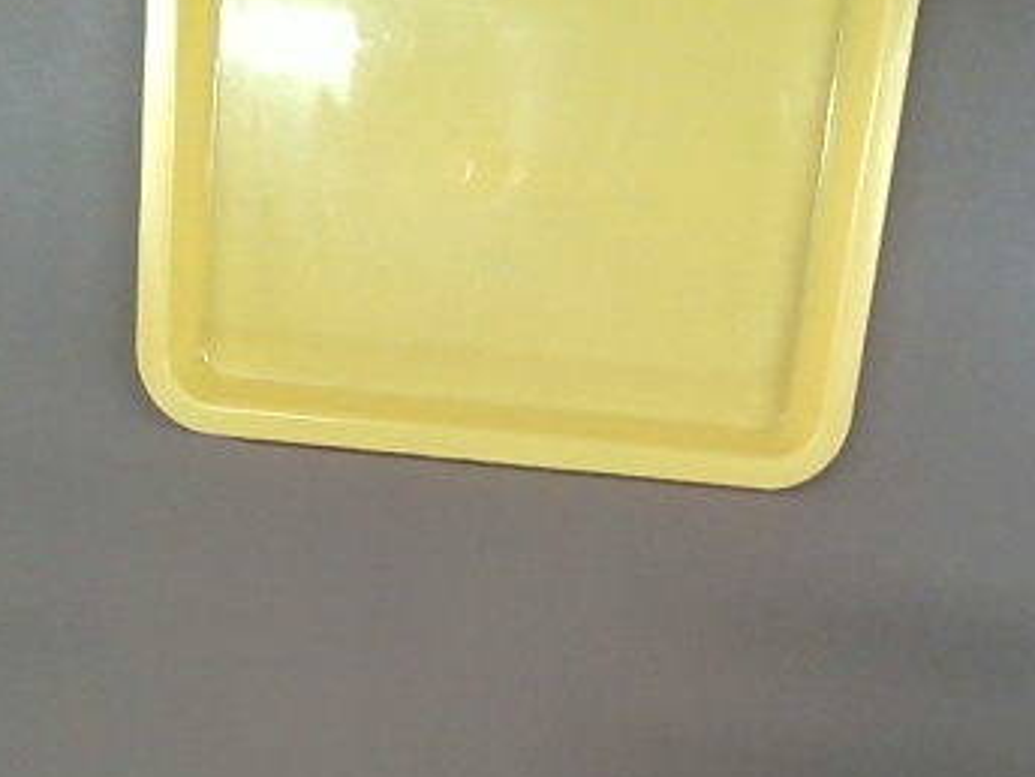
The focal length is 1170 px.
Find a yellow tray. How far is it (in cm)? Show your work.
Pixel: (525, 124)
Edges: (147, 115), (886, 192)
Apparent size = √((886 - 147)² + (192 - 115)²) = 743 px
Physical size ≈ 33.4 cm
Distance = focal length · physical size / apparent size = 1170 · 33.4 / 743 = 52.6 cm
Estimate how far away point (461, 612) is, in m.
0.591
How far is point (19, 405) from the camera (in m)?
0.568
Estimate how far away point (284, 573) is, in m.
0.587
